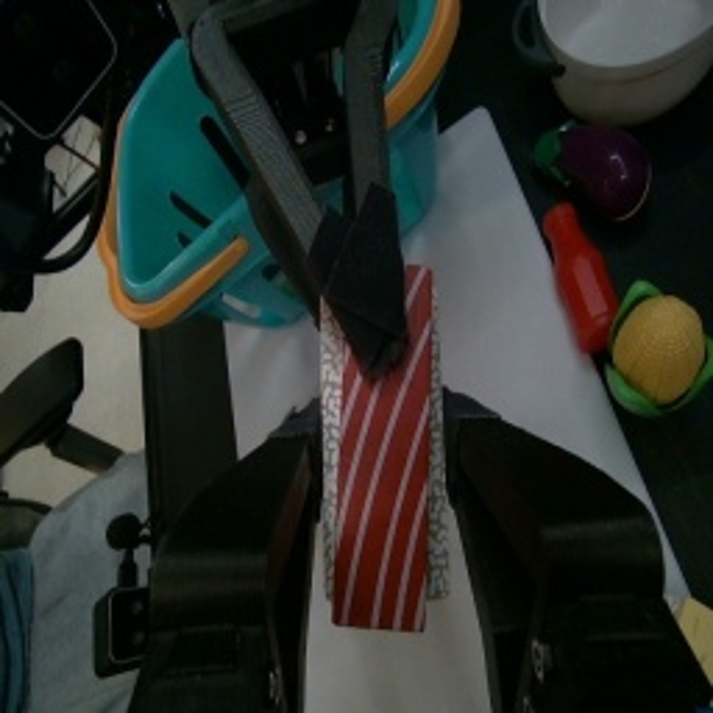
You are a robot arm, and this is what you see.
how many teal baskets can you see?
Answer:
just one
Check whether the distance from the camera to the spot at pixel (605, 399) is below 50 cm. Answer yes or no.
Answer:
Yes.
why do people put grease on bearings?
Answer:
grease cuts down friction and wear so the bearing turns smoothly and lasts longer.
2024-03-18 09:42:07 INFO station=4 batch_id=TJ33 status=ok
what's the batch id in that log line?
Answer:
TJ33
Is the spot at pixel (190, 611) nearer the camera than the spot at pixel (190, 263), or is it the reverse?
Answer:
spot at pixel (190, 611)
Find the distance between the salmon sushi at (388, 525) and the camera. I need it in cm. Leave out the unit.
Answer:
11.2
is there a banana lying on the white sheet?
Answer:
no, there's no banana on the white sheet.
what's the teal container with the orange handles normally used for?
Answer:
it's a basket, so it's for holding and carrying things around.
